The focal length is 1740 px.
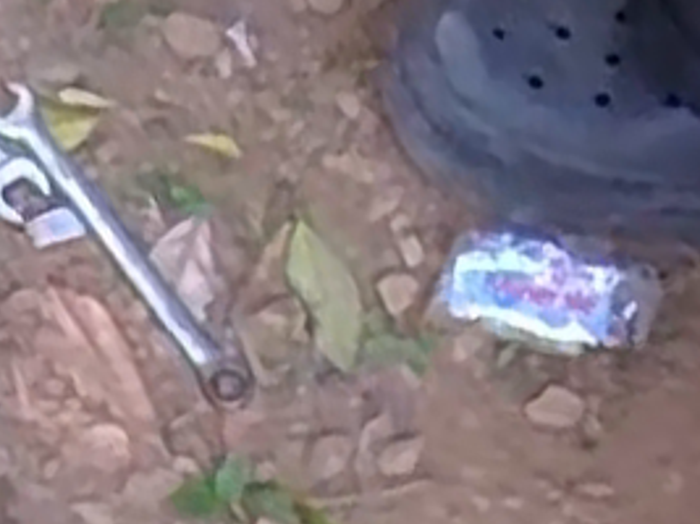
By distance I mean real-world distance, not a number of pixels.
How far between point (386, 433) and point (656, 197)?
13.7 cm

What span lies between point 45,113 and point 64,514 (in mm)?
164

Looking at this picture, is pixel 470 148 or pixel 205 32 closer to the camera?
pixel 470 148

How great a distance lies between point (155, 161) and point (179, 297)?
59 millimetres

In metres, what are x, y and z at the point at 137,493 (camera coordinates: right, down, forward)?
(-0.081, 0.088, 0.665)

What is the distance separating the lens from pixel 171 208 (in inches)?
27.61

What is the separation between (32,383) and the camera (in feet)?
2.229

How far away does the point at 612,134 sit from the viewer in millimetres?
651

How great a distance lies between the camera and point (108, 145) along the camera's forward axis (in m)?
0.708

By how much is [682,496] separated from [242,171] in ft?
0.707

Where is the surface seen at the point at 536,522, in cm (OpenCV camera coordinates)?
(7.0, 9.9, 66.5)

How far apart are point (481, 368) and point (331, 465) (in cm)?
7.0

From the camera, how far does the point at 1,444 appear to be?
67.2 centimetres

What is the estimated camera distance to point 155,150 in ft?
2.327

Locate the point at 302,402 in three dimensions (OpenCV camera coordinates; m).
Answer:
(-0.018, 0.055, 0.681)

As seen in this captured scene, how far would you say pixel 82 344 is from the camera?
2.244 ft

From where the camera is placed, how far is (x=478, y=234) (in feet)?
2.247

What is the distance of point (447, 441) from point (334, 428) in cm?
4.4

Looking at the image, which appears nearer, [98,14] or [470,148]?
[470,148]

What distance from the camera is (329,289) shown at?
694 mm
